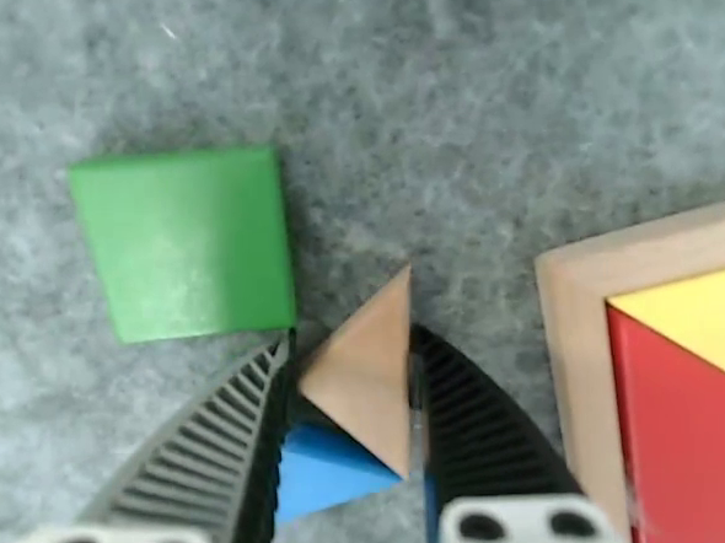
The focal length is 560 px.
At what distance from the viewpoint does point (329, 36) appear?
98mm

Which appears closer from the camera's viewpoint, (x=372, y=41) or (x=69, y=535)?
(x=69, y=535)

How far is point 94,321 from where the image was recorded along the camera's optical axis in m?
0.114

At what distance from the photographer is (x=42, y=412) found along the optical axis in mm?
121

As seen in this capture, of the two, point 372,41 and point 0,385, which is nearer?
point 372,41

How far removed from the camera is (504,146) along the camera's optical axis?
106 millimetres

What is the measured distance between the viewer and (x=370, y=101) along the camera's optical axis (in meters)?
0.102

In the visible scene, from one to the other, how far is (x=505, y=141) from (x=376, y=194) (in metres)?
0.026

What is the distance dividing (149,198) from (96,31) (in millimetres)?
30

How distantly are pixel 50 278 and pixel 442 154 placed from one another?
0.265 ft

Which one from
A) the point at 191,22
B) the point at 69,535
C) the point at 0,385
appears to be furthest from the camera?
the point at 0,385

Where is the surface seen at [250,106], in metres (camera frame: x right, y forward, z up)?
(-0.020, 0.101, 0.030)

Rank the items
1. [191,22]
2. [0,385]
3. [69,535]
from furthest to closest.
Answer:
[0,385]
[191,22]
[69,535]

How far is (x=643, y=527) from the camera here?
122 mm

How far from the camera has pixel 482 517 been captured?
0.075 meters

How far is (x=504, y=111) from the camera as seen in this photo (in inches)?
4.08

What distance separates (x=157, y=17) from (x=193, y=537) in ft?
0.270

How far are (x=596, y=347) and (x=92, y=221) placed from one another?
0.317 ft

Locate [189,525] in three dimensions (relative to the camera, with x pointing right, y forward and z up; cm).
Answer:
(-2.3, 7.6, -3.4)

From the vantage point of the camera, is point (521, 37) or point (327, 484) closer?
point (521, 37)

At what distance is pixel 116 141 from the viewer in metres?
0.102

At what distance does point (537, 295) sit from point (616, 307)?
0.015 metres

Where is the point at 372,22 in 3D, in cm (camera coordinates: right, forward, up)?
(0.2, 9.7, 4.3)
